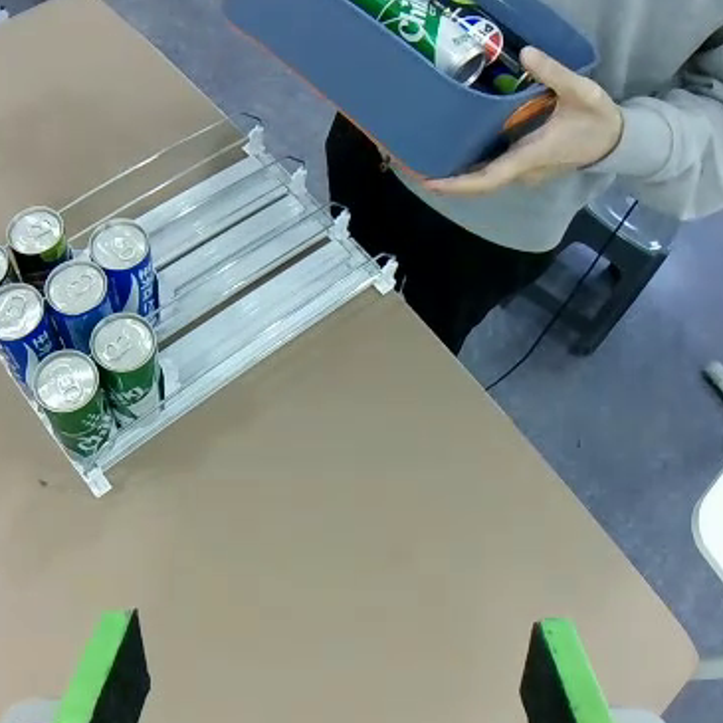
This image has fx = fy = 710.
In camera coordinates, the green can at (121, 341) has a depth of 0.538 meters.
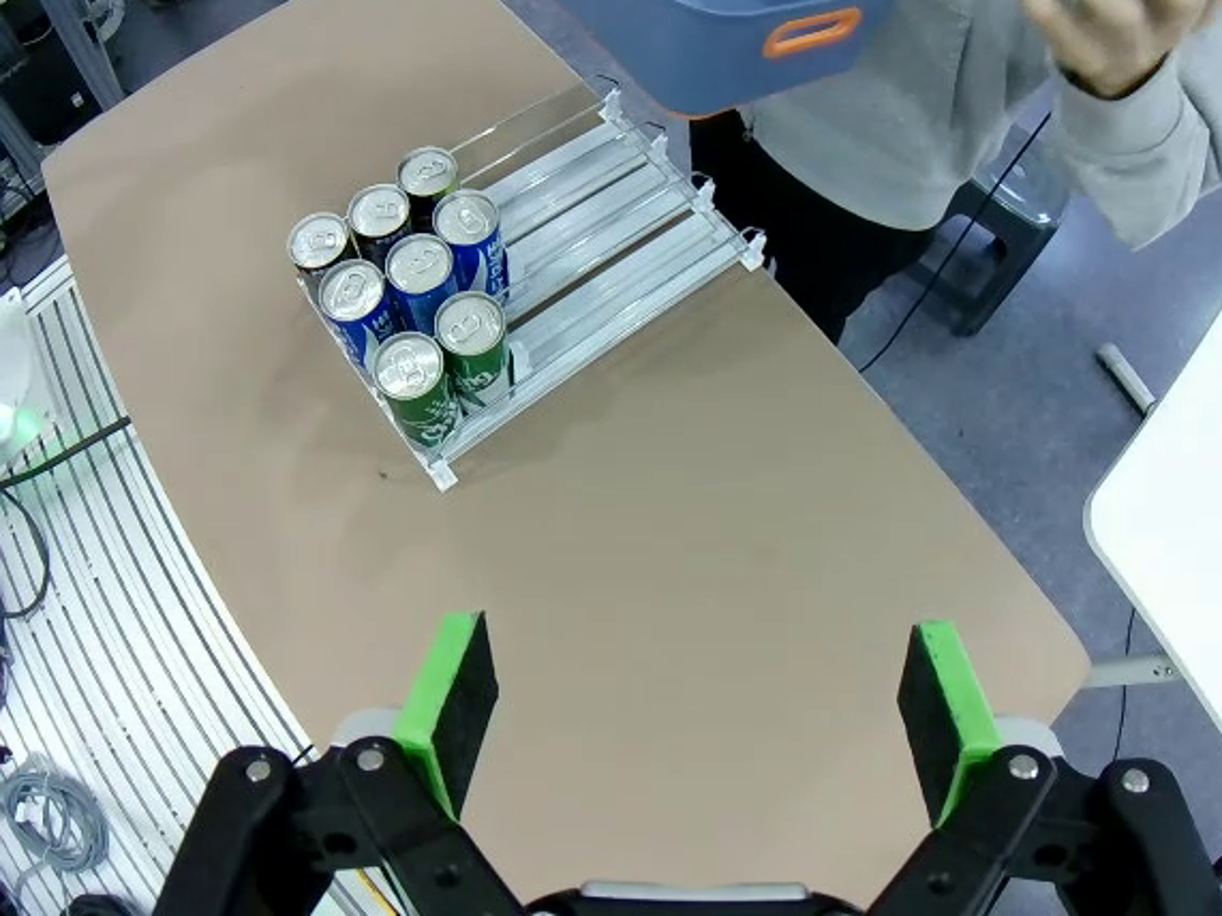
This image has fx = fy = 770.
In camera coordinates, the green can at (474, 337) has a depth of 0.535 meters.
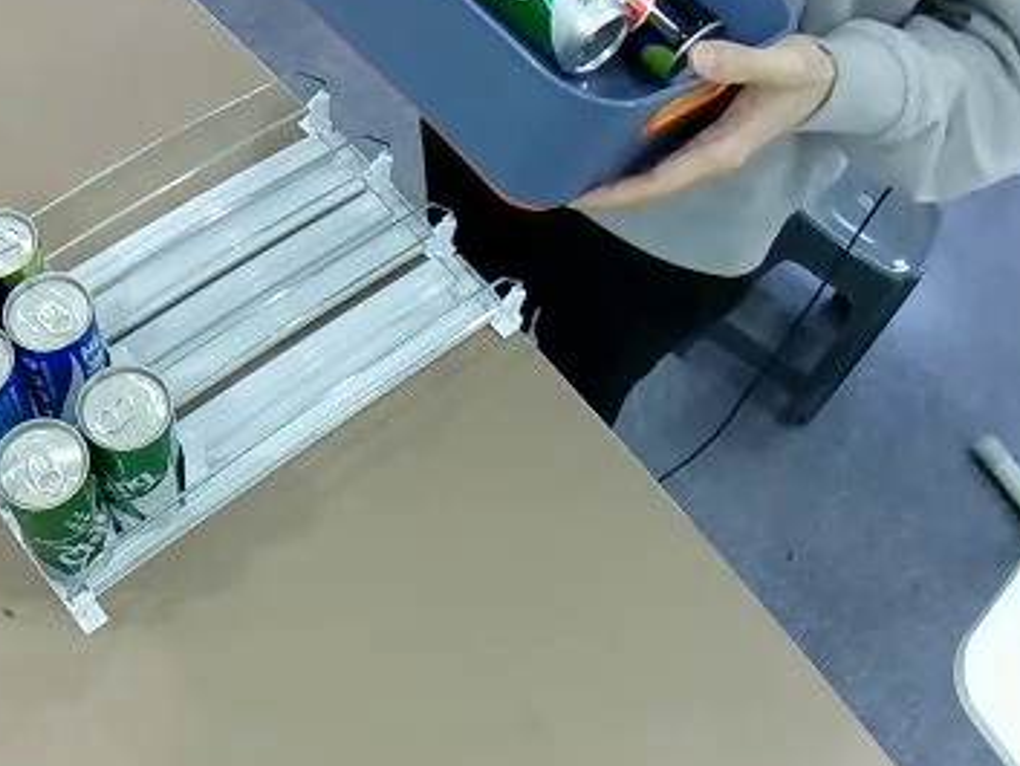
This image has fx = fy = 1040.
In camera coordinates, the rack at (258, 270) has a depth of 0.730 meters.
